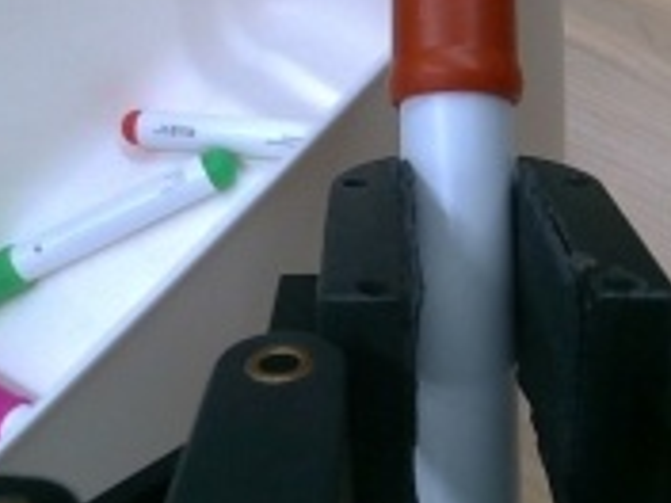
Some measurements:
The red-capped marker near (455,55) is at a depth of 9.6 cm.
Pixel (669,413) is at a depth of 7.2 cm.
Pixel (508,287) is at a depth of 9.7 cm.
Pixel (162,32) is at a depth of 33.0 cm.
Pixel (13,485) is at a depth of 6.6 cm.
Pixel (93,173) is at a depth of 33.2 cm.
